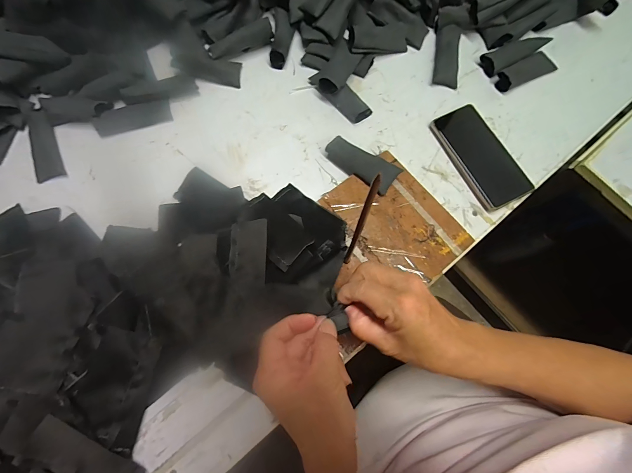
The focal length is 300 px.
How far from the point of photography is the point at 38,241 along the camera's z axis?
0.375m

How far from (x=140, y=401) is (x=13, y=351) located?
14.3 cm

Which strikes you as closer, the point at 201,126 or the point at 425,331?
the point at 425,331

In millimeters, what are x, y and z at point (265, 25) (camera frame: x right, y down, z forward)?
(-78, -323, 454)

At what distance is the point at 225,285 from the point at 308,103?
304 millimetres

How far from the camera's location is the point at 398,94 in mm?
468

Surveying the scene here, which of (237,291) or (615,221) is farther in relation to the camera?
(615,221)

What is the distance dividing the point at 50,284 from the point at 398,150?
1.585 ft

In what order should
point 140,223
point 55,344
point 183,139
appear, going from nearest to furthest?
point 55,344 < point 140,223 < point 183,139

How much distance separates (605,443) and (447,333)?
10.3 centimetres

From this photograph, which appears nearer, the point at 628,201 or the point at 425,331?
the point at 425,331

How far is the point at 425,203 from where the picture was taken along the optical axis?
0.411 meters

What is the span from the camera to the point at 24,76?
419 mm

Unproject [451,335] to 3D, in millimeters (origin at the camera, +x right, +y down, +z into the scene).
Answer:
(108, 79, 235)

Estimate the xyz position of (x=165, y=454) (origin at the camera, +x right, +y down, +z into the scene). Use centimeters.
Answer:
(-17.3, 25.0, 34.0)

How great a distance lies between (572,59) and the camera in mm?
488

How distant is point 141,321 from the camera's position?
35.8 cm

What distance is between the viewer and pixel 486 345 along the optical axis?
24.7 centimetres

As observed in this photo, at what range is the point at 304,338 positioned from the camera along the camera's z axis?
0.823 ft

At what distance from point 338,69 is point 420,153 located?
18.0cm

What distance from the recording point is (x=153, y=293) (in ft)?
1.202

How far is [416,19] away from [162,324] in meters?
0.584

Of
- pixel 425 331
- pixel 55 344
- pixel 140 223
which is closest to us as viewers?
pixel 425 331
